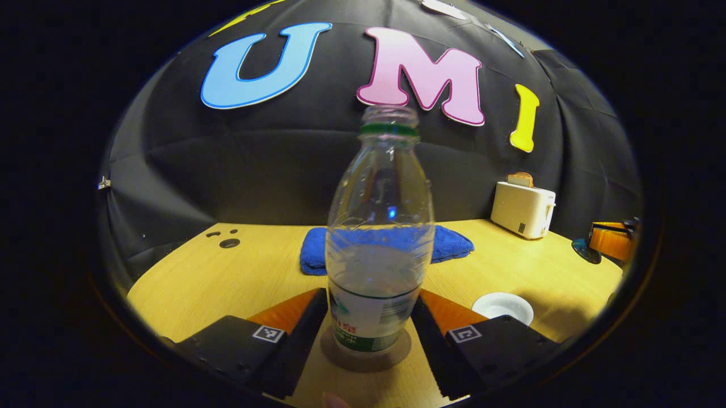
(1) At what distance from the camera does the point at x=264, y=114 appear?
a. 0.609 m
b. 0.071 m
c. 0.145 m
d. 0.297 m
Solution: d.
(2) Depth ordering question: the point at x=261, y=264 in front of the point at x=469, y=287 relative to the camera?
a. Yes
b. No
Solution: b.
(3) More than 0.62 m between the camera and the point at x=244, y=173?
a. No
b. Yes
Solution: a.
(4) Tell me the distance between the camera and the point at x=357, y=81.
a. 0.299 m
b. 0.622 m
Solution: a.
(5) What distance separates the point at x=287, y=264 from the camera?
a. 0.298 m
b. 0.031 m
c. 0.066 m
d. 0.140 m
Solution: a.
(6) how far away is the point at x=274, y=250 from the camera in this shot
a. 0.538 m
b. 0.344 m
Solution: b.
